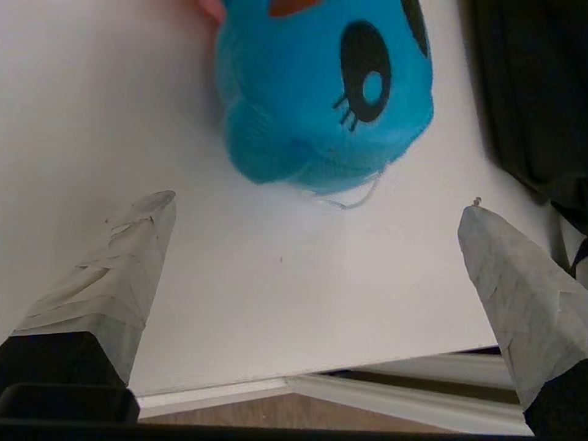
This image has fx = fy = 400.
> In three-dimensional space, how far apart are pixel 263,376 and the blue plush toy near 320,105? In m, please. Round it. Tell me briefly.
They're about 0.12 m apart.
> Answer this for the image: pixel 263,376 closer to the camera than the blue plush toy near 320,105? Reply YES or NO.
NO
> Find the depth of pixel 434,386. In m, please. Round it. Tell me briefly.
0.46 m.
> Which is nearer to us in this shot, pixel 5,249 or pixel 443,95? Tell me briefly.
Pixel 5,249, by the look of it.
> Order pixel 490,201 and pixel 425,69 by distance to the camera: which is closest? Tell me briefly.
Should be pixel 425,69.
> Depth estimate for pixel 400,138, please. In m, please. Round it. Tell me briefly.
The camera is 0.16 m from pixel 400,138.
